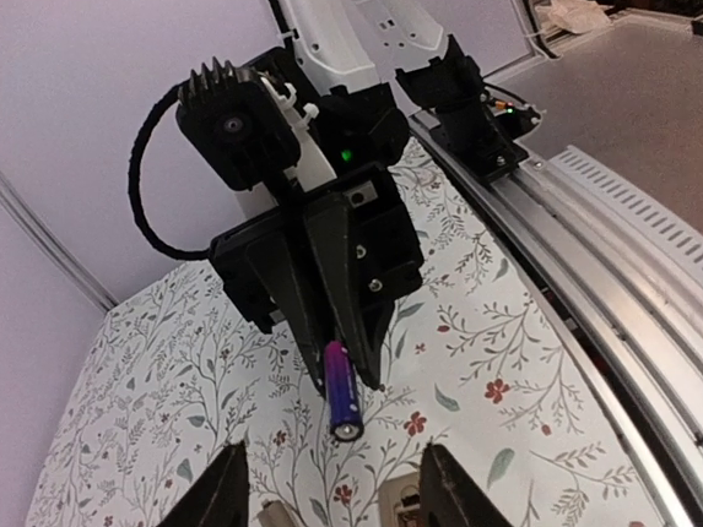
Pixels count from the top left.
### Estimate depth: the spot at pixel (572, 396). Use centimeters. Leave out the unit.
24.1

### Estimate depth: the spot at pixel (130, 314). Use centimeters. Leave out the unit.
70.7

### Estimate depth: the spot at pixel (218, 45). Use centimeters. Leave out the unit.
59.4

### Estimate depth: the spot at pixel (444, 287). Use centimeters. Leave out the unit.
37.5

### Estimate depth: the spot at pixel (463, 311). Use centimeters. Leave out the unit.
34.5

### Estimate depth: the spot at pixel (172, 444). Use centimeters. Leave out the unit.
39.2

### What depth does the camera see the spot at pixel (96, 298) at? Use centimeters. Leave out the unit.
80.1

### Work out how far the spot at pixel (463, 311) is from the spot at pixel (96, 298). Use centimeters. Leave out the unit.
79.8

